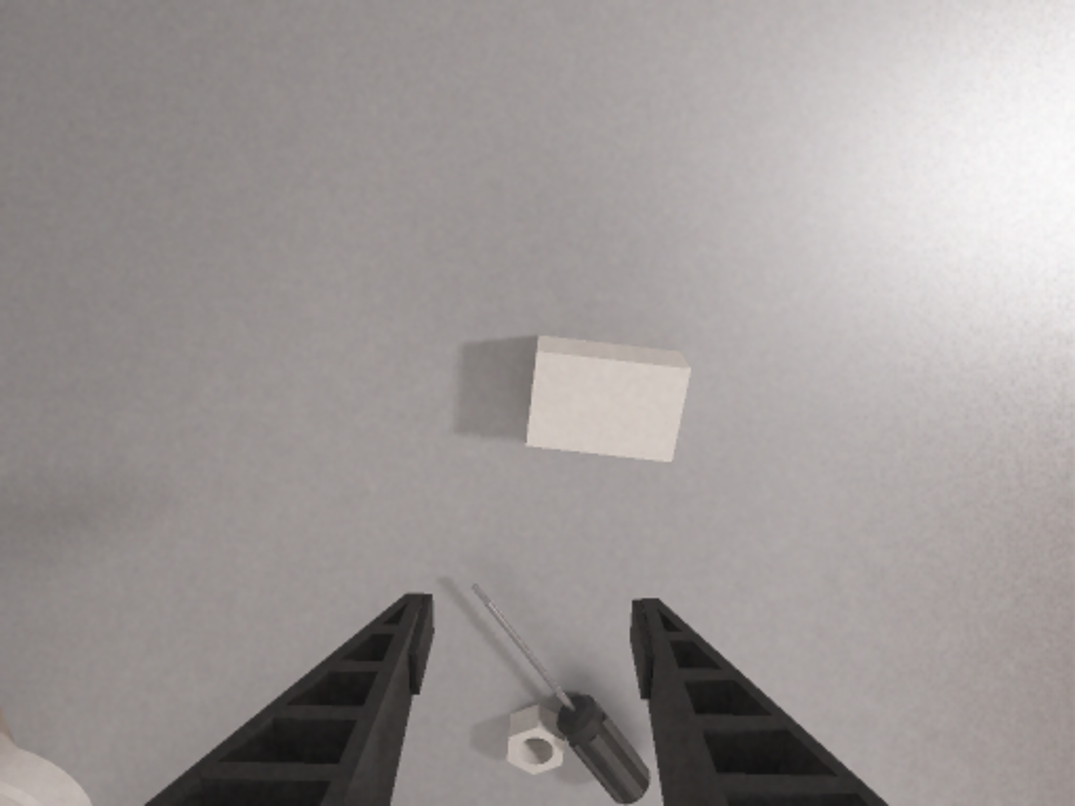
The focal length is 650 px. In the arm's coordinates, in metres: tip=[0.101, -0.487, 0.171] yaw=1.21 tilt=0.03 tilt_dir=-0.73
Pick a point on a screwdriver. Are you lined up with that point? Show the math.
Screwdriver: pixel (588, 731)
Spot straight below the gripper: (540, 425)
Offset right in the image ≈ 0.025 m
Offset up in the image ≈ -0.137 m
Image right, in the arm's axes = (cos(yaw), sin(yaw)) = (cos(1.21), sin(1.21)) = (0.353, 0.936)
Image up, in the arm's axes = (-sin(yaw), cos(yaw)) = (-0.936, 0.353)
Move = offset right · image right + offset up · image up = 0.025 · (0.353, 0.936) + (-0.137) · (-0.936, 0.353) = (0.137, -0.025) m
New position = tip + move = (0.101, -0.487) + (0.137, -0.025) = (0.238, -0.512) m
Length of the move = √(0.137² + (-0.025)²) = 0.139 m
Lined up (within 0.02 m)? 0.139 ≥ 0.02, so no
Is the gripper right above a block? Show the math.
Block: pixel (607, 397)
Spot straight below the gripper: (540, 425)
Offset right in the image ≈ 0.024 m
Offset up in the image ≈ 0.021 m
Image right, in the arm's axes = (cos(yaw), sin(yaw)) = (cos(1.21), sin(1.21)) = (0.353, 0.936)
Image up, in the arm's axes = (-sin(yaw), cos(yaw)) = (-0.936, 0.353)
Move = offset right · image right + offset up · image up = 0.024 · (0.353, 0.936) + 0.021 · (-0.936, 0.353) = (-0.011, 0.030) m
New position = tip + move = (0.101, -0.487) + (-0.011, 0.030) = (0.090, -0.457) m
Length of the move = √((-0.011)² + 0.030²) = 0.032 m
Lined up (within 0.02 m)? 0.032 ≥ 0.02, so no
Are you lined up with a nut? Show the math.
Nut: pixel (536, 750)
Spot straight below the gripper: (540, 425)
Offset right in the image ≈ 0.002 m
Offset up in the image ≈ -0.166 m
Image right, in the arm's axes = (cos(yaw), sin(yaw)) = (cos(1.21), sin(1.21)) = (0.353, 0.936)
Image up, in the arm's axes = (-sin(yaw), cos(yaw)) = (-0.936, 0.353)
Move = offset right · image right + offset up · image up = 0.002 · (0.353, 0.936) + (-0.166) · (-0.936, 0.353) = (0.156, -0.057) m
New position = tip + move = (0.101, -0.487) + (0.156, -0.057) = (0.257, -0.544) m
Length of the move = √(0.156² + (-0.057)²) = 0.166 m
Lined up (within 0.02 m)? 0.166 ≥ 0.02, so no
